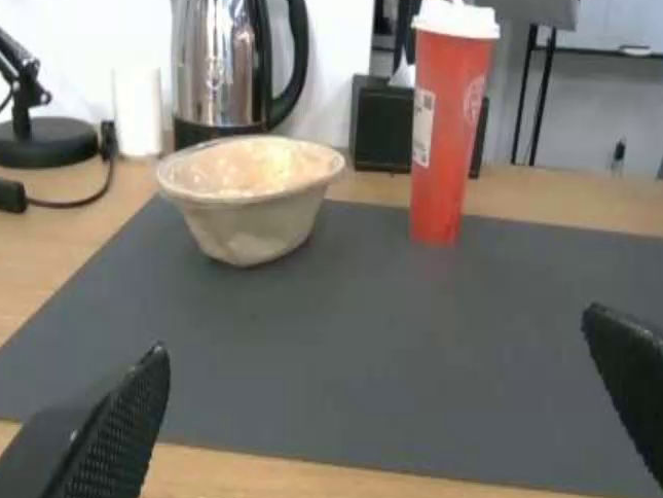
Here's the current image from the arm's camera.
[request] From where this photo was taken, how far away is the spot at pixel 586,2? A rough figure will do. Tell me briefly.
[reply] The spot at pixel 586,2 lies at roughly 279 centimeters from the camera.
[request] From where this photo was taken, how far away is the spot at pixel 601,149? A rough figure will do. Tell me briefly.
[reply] The spot at pixel 601,149 lies at roughly 317 centimeters from the camera.
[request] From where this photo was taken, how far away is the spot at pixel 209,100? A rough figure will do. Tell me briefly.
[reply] The spot at pixel 209,100 lies at roughly 76 centimeters from the camera.
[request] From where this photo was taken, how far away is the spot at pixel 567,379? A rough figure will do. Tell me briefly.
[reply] The spot at pixel 567,379 lies at roughly 38 centimeters from the camera.
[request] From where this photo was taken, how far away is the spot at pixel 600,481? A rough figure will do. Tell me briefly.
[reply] The spot at pixel 600,481 lies at roughly 29 centimeters from the camera.
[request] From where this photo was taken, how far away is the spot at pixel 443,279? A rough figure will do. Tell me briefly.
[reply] The spot at pixel 443,279 lies at roughly 50 centimeters from the camera.
